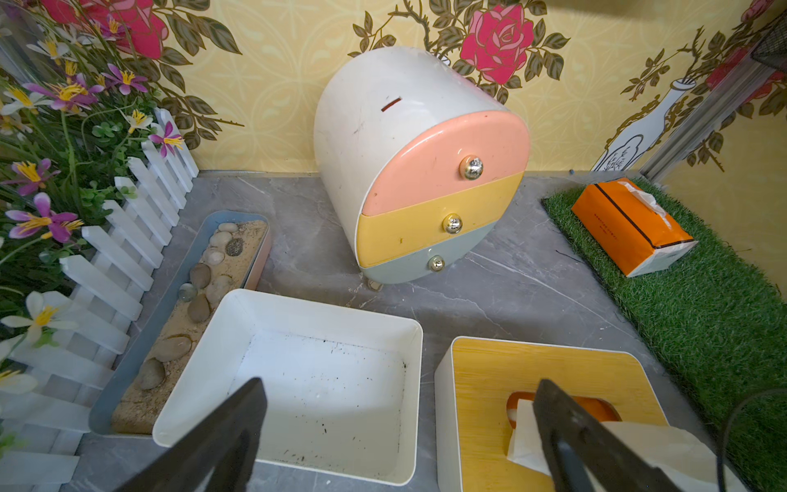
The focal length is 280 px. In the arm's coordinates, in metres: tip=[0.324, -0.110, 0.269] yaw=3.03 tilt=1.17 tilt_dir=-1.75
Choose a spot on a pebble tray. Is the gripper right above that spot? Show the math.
Pebble tray: at (192, 307)
Going straight down, the gripper lands at: (360, 455)
Offset right in the image ≈ -0.213 m
Offset up in the image ≈ 0.130 m
Image right, in the arm's axes = (cos(yaw), sin(yaw)) = (cos(3.03), sin(3.03)) = (-0.994, 0.111)
Image up, in the arm's axes = (-sin(yaw), cos(yaw)) = (-0.111, -0.994)
Move = offset right · image right + offset up · image up = -0.213 · (-0.994, 0.111) + 0.130 · (-0.111, -0.994) = (0.197, -0.153) m
Goal = tip + move = (0.324, -0.110) + (0.197, -0.153) = (0.521, -0.263) m
Distance to move = √(0.197² + (-0.153)²) = 0.249 m
Lined up (within 0.02 m)? 0.249 ≥ 0.02, so no
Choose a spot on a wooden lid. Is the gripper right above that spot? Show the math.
Wooden lid: at (481, 383)
Going straight down, the gripper lands at: (360, 455)
Offset right in the image ≈ 0.112 m
Offset up in the image ≈ 0.049 m
Image right, in the arm's axes = (cos(yaw), sin(yaw)) = (cos(3.03), sin(3.03)) = (-0.994, 0.111)
Image up, in the arm's axes = (-sin(yaw), cos(yaw)) = (-0.111, -0.994)
Move = offset right · image right + offset up · image up = 0.112 · (-0.994, 0.111) + 0.049 · (-0.111, -0.994) = (-0.117, -0.036) m
Goal = tip + move = (0.324, -0.110) + (-0.117, -0.036) = (0.207, -0.146) m
Distance to move = √((-0.117)² + (-0.036)²) = 0.122 m
Lined up (within 0.02 m)? 0.122 ≥ 0.02, so no
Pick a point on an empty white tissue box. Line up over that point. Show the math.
Empty white tissue box: at (297, 305)
Going straight down, the gripper lands at: (360, 455)
Offset right in the image ≈ -0.081 m
Offset up in the image ≈ 0.117 m
Image right, in the arm's axes = (cos(yaw), sin(yaw)) = (cos(3.03), sin(3.03)) = (-0.994, 0.111)
Image up, in the arm's axes = (-sin(yaw), cos(yaw)) = (-0.111, -0.994)
Move = offset right · image right + offset up · image up = -0.081 · (-0.994, 0.111) + 0.117 · (-0.111, -0.994) = (0.068, -0.125) m
Goal = tip + move = (0.324, -0.110) + (0.068, -0.125) = (0.392, -0.235) m
Distance to move = √(0.068² + (-0.125)²) = 0.142 m
Lined up already (within 0.02 m)? 0.142 ≥ 0.02, so no
